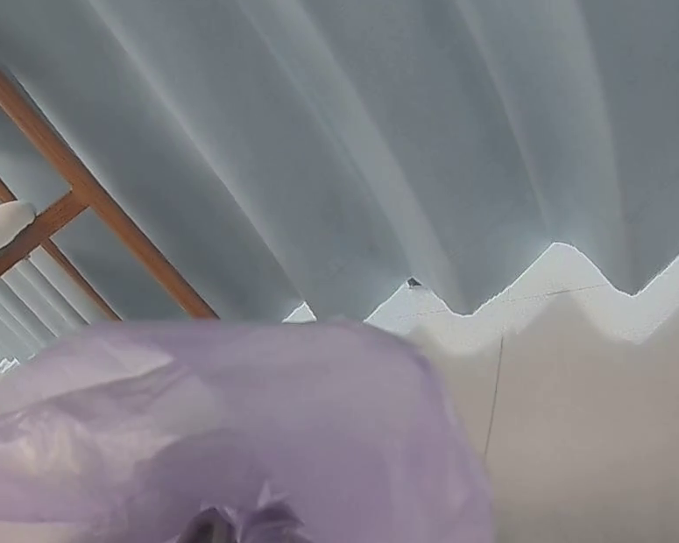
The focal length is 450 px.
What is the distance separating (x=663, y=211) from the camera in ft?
1.36

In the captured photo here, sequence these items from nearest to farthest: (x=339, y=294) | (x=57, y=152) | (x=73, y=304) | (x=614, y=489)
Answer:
(x=614, y=489) → (x=57, y=152) → (x=339, y=294) → (x=73, y=304)

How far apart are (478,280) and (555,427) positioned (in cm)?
19.0

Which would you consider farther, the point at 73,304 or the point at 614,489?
the point at 73,304

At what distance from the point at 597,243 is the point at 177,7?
1.641 ft

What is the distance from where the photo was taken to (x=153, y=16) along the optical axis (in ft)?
1.35

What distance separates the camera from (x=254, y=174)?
1.667 feet

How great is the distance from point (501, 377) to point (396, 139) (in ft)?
0.85

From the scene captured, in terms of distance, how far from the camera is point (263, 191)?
518 millimetres

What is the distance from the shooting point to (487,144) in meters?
0.46

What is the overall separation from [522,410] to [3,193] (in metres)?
0.81

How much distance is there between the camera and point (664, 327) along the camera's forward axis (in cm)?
39.9

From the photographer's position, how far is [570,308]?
1.562 feet

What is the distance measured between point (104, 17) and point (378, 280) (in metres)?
0.46

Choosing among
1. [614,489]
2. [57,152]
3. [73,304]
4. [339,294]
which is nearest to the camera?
[614,489]

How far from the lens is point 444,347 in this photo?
525 millimetres

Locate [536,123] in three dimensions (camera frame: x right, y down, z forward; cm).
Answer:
(19.7, -14.3, 43.0)

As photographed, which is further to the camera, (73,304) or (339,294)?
(73,304)

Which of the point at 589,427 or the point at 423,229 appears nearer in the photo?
the point at 589,427

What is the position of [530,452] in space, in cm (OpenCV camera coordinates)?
(17.4, 15.7, 38.2)

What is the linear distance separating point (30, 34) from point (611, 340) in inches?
29.97

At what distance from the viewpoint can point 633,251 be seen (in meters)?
0.42

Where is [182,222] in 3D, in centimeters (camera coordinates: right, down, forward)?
(-21.9, -7.1, 61.0)
